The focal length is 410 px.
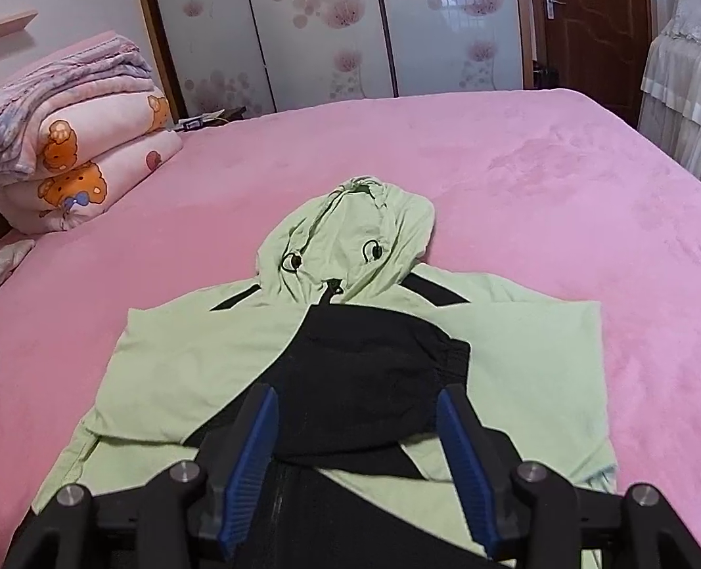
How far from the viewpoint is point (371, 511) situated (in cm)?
26.5

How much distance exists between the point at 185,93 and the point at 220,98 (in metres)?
0.257

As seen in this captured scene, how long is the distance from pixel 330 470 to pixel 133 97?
53.04 inches

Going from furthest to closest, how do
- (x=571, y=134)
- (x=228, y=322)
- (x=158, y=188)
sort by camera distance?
1. (x=158, y=188)
2. (x=571, y=134)
3. (x=228, y=322)

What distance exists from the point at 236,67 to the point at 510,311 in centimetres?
220.3

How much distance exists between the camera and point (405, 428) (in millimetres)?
320

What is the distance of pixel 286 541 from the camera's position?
255 mm

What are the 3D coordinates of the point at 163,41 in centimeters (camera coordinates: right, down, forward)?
(-113.8, -147.6, 192.3)

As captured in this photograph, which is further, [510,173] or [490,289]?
[510,173]

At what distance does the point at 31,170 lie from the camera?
2.703 ft

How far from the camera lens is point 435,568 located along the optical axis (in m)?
0.219

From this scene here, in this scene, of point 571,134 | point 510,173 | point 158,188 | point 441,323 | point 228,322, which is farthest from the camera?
point 158,188

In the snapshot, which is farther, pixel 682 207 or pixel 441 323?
pixel 682 207

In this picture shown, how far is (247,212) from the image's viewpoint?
0.760 metres

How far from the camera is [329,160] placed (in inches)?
36.72

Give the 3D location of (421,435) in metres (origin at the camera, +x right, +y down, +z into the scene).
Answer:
(0.059, 0.126, 0.315)

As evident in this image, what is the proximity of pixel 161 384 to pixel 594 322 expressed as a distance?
47.3 cm

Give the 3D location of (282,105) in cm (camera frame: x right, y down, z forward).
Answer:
(-39.2, -101.8, 211.1)

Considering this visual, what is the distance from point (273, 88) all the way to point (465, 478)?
2.326m

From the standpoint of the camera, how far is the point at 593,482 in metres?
0.241

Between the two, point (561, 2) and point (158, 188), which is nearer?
point (158, 188)

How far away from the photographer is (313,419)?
34.4cm

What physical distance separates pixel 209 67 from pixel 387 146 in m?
1.709
